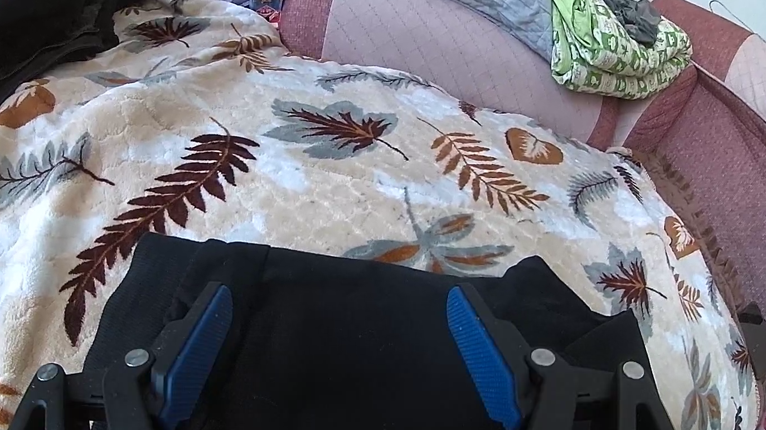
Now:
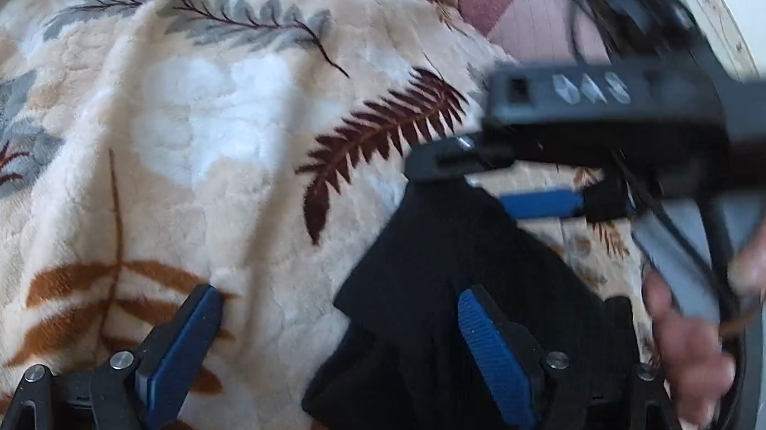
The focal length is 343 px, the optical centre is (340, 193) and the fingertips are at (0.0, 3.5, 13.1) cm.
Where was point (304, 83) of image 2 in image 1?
[69, 210]
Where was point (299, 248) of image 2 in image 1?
[62, 350]
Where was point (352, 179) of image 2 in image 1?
[107, 280]
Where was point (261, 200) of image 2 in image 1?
[26, 321]
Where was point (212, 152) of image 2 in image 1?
[3, 294]
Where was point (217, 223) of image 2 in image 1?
[2, 343]
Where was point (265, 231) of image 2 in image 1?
[34, 343]
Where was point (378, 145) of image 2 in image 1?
[138, 237]
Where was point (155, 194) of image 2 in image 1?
out of view
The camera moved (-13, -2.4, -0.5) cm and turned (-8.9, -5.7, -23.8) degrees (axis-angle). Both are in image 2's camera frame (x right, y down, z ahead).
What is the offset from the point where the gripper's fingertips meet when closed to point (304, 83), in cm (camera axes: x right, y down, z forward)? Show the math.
In image 1: (69, 210)
Lens distortion: too large to triangulate
Estimated depth ≈ 19.4 cm
Right of the camera ≈ -2.1 cm
Down from the camera ≈ -6.5 cm
Offset = (right, down, depth) − fingertips = (-2.1, -6.5, 19.4) − (0.0, 3.5, 13.1) = (-2.1, -10.0, 6.3) cm
Between the fingers? no
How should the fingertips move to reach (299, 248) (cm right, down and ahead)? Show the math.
In image 1: (62, 350)
Lens distortion: too large to triangulate
Estimated depth ≈ 14.3 cm
Right of the camera = (x − centre x) × depth / focal length = (299 − 340) × 14.3 / 343 = -1.7 cm
Down from the camera = (y − centre y) × depth / focal length = (248 − 193) × 14.3 / 343 = 2.3 cm
Offset = (right, down, depth) − fingertips = (-1.7, 2.3, 14.3) − (0.0, 3.5, 13.1) = (-1.7, -1.2, 1.2) cm
Between the fingers? no
